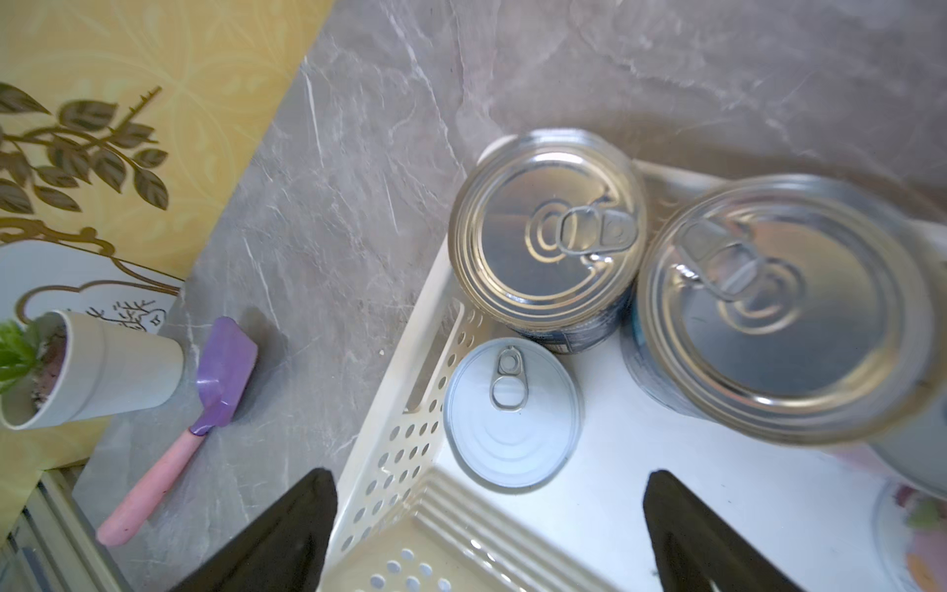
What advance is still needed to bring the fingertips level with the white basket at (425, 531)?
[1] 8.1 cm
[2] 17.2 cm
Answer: 1
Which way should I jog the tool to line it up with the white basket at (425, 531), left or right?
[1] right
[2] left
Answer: 2
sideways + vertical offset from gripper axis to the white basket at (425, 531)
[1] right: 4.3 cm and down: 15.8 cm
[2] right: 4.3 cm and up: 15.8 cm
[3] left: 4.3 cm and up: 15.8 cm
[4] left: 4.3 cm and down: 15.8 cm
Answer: 4
